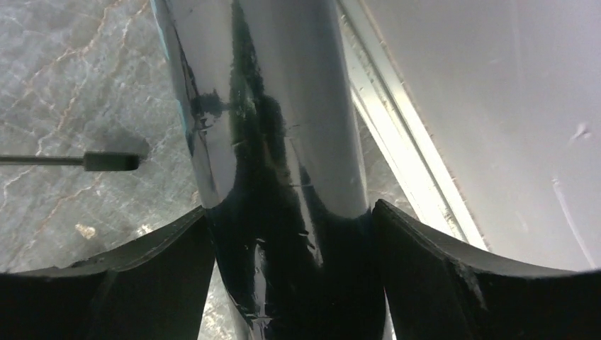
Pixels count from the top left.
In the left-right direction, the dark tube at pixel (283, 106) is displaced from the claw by 0.3 centimetres left.
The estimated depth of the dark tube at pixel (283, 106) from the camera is 9.8 centimetres.
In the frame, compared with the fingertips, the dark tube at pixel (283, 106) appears higher.
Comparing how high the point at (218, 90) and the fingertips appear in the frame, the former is higher.
